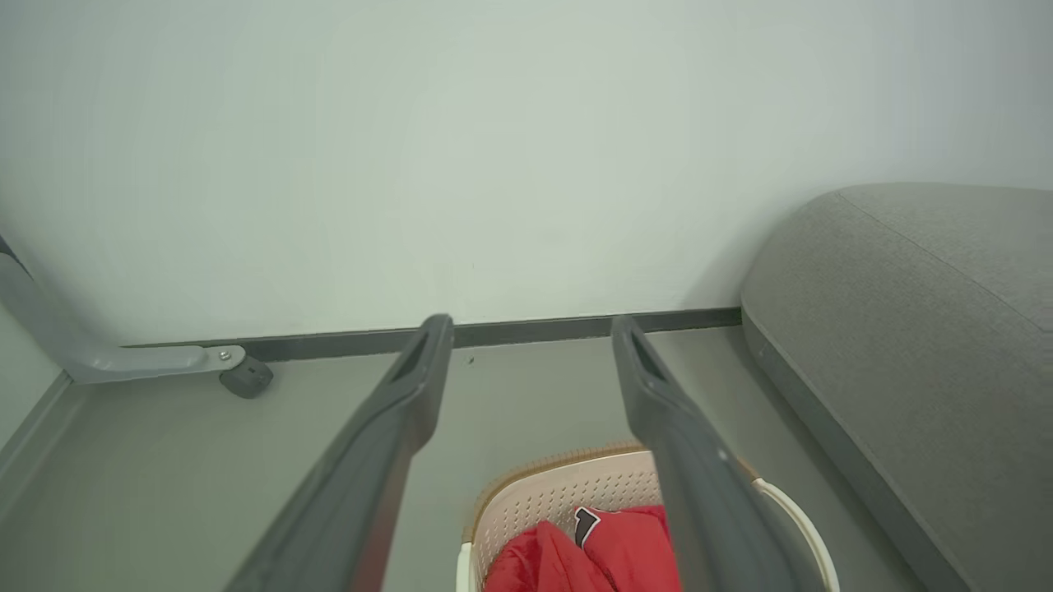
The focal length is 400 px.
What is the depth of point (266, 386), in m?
0.573
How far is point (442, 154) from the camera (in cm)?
45.9
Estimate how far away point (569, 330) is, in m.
0.691
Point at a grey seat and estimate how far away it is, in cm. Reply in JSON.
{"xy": [897, 293], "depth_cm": 41.9}
